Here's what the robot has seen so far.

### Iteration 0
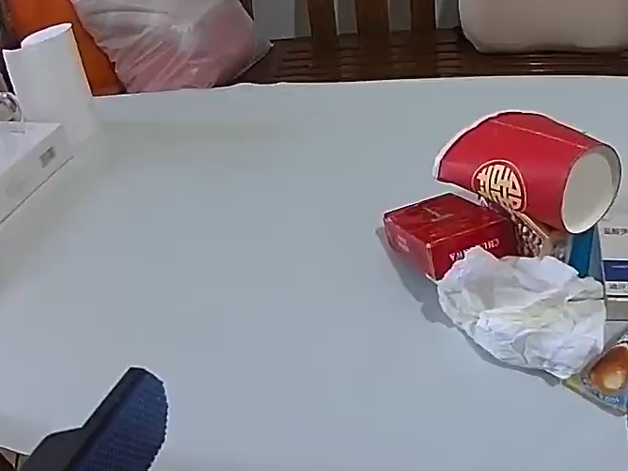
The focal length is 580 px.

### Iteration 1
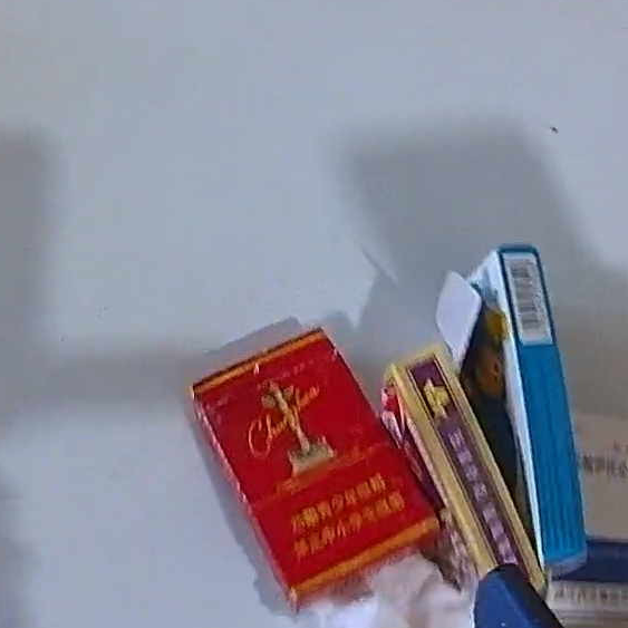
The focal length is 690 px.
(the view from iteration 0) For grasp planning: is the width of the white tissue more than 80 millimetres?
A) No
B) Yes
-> A
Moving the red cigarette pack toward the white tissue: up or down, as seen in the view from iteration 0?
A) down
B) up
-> A
